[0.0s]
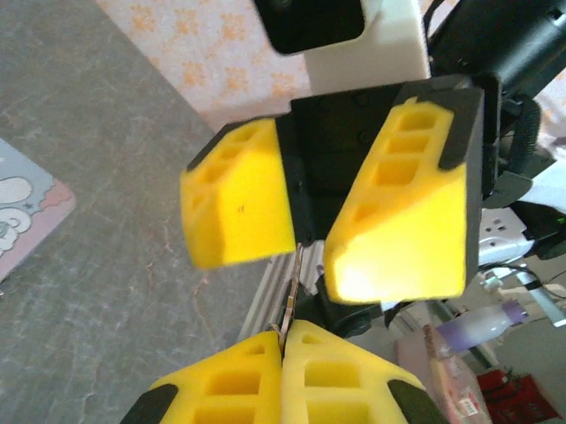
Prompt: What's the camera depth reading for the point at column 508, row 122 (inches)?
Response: Roughly 8.3 inches

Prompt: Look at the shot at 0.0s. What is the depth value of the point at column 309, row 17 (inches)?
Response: Roughly 5.2 inches

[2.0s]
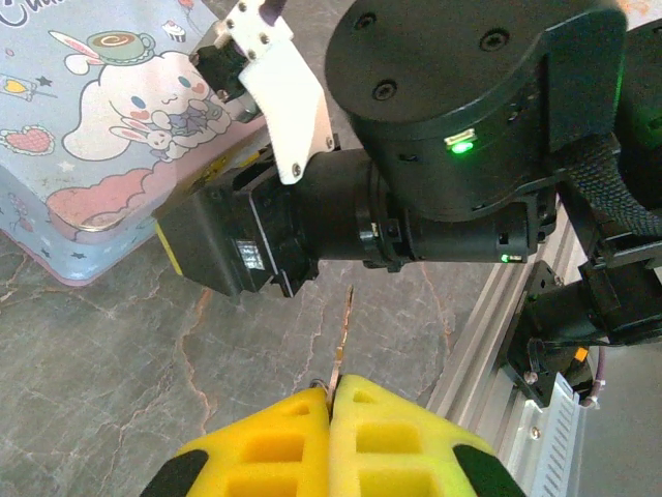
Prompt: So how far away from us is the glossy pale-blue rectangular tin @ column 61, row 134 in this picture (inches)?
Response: Roughly 7.1 inches

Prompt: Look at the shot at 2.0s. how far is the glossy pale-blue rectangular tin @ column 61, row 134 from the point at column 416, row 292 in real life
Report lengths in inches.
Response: Roughly 11.7 inches

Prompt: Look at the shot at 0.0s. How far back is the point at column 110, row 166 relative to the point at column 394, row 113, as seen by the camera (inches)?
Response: Roughly 13.0 inches

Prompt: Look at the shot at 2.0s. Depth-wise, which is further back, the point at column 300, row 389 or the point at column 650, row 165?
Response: The point at column 300, row 389

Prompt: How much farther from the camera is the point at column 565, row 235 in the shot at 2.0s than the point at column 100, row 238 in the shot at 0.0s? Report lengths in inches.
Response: 10.2 inches

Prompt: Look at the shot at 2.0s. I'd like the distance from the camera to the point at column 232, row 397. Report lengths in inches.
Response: Roughly 9.7 inches

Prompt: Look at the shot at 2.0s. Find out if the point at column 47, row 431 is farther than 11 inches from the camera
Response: No

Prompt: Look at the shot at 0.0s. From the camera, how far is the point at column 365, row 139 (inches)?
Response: Roughly 5.5 inches

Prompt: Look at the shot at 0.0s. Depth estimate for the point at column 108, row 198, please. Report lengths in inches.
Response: Roughly 15.9 inches

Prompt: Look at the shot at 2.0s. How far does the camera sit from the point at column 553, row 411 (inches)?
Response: Roughly 16.3 inches

